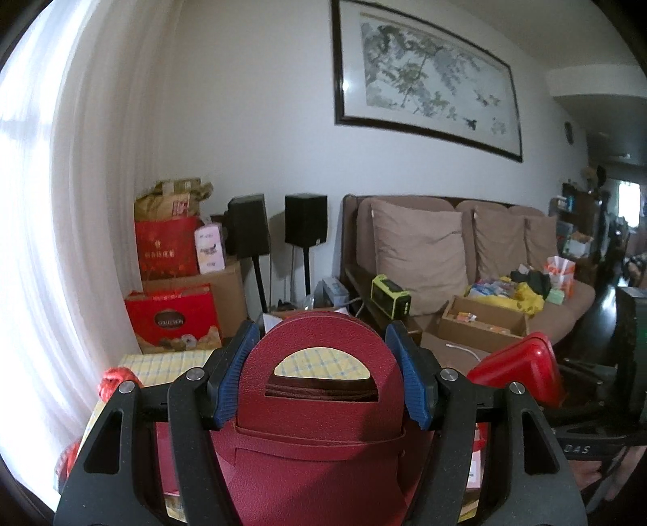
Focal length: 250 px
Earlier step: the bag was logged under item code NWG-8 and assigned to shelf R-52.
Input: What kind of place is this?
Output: A living room
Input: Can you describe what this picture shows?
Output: A black gripper with blue pads is around the top of a dark red bag with a cut-out handle, in a room with a sofa, speakers and a framed picture on the wall.
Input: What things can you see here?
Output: Red bag, sofa, cushions, speakers, boxes, framed picture, curtain
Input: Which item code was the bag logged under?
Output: The bag was logged under item code NWG-8.
Input: how much deeper in the frame is the point at (521, 368) than the dark red leather-look gift bag at (319, 404)
Use centimetres. Return JSON.
Output: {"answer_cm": 4}
Input: Which of the two, the spot at pixel (372, 353) or the spot at pixel (462, 200), is further from the camera? Return JSON.
Output: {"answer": "spot at pixel (462, 200)"}
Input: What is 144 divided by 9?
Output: 144 divided by 9 is 16.
Input: what depth is the point at (170, 359) at
Use centimetres. Return JSON.
Output: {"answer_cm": 49}
